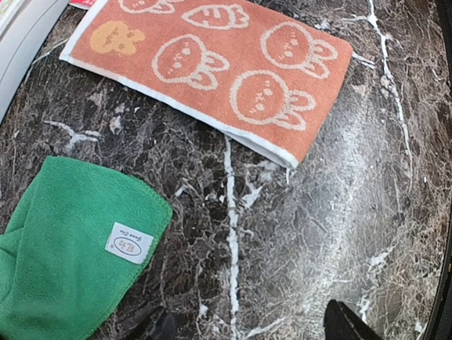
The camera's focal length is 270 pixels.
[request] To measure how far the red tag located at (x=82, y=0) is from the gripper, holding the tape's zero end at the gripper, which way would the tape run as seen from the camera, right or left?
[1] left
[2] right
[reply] [1]
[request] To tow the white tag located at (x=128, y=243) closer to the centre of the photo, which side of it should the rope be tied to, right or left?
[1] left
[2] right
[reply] [2]
